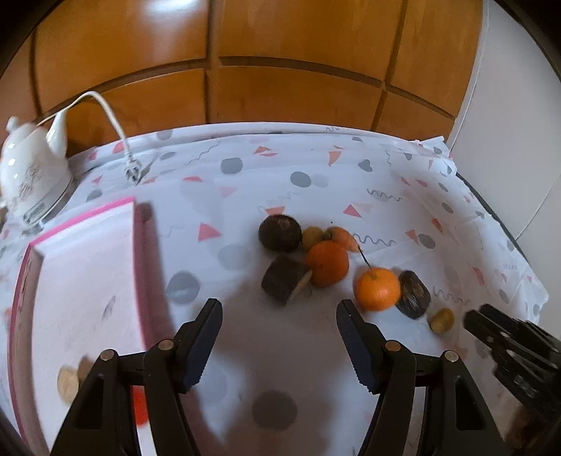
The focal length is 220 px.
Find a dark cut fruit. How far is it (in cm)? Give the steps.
Pixel: (285, 283)
Edge pixels: (268, 295), (300, 262)
Size in pixels = sqrt((300 - 268)^2 + (295 - 262)^2) = 46 px
True size: about 3.6 cm
Depth = focal length * true size / size in pixels = 220 * 3.6 / 46 = 17.2 cm
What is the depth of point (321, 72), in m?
0.324
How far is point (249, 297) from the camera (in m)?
0.175
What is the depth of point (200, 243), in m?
0.202
